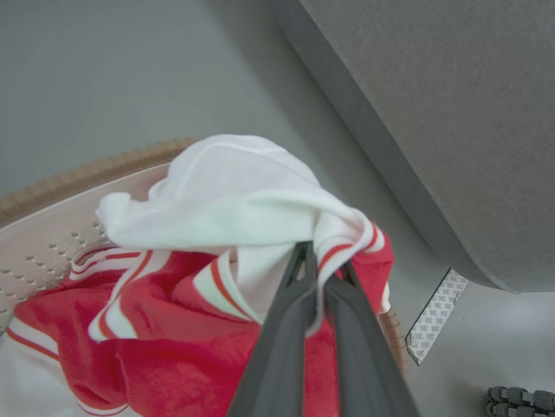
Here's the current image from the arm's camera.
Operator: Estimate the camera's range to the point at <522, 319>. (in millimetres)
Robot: ~447 mm
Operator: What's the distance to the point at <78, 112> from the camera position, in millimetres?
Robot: ~326 mm
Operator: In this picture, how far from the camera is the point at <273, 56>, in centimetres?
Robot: ~46.3 cm
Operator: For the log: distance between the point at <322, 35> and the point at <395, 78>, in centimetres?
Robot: ~10.2 cm
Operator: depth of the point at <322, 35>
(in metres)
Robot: ~0.319 m
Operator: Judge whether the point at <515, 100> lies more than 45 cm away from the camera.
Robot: no
